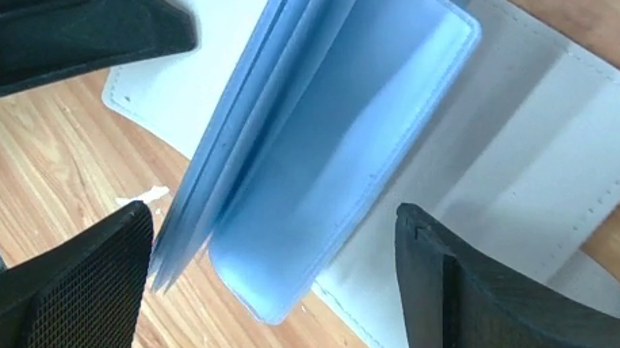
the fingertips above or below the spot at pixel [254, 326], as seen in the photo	above
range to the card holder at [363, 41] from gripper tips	50 millimetres
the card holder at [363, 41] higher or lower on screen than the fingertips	higher
